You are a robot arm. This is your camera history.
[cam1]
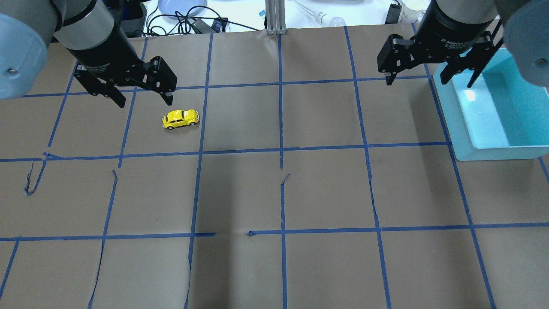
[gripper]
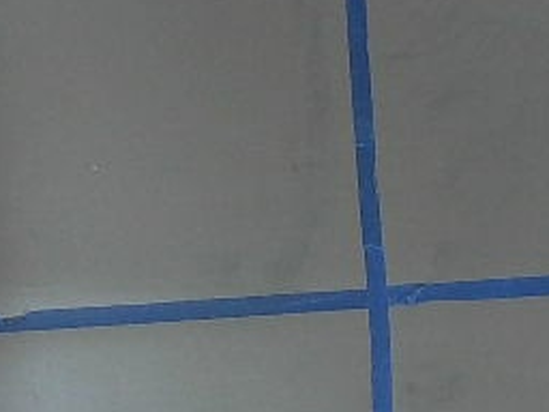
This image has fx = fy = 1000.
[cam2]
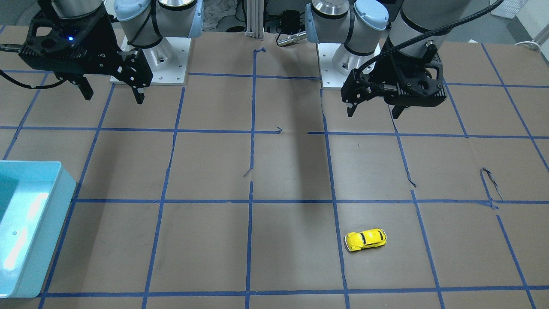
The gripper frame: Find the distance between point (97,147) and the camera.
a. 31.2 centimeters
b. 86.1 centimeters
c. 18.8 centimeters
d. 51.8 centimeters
d. 51.8 centimeters
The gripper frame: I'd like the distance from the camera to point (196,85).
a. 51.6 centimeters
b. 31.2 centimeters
a. 51.6 centimeters
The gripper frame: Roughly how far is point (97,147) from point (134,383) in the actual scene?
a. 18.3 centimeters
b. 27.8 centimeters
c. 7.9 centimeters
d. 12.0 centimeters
d. 12.0 centimeters
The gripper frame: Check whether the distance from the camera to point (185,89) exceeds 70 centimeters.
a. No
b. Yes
a. No
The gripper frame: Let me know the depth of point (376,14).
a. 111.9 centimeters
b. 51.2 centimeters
b. 51.2 centimeters
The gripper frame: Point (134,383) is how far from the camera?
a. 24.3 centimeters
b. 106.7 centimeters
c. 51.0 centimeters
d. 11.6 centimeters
c. 51.0 centimeters
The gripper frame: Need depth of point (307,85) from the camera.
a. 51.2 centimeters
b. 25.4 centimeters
a. 51.2 centimeters
